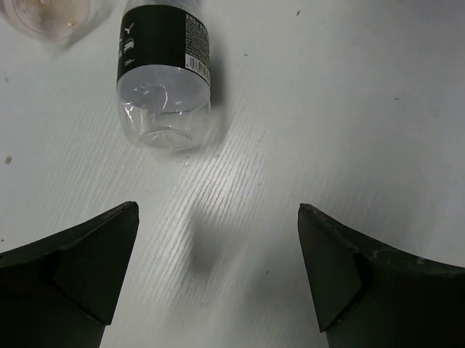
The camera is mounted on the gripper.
Relative to the gripper, how far over to the left or right is the black label (millimetres)?
35 millimetres left
Teleop check — nudging the hand 50 millimetres forward, would it still be short of the black label?
yes
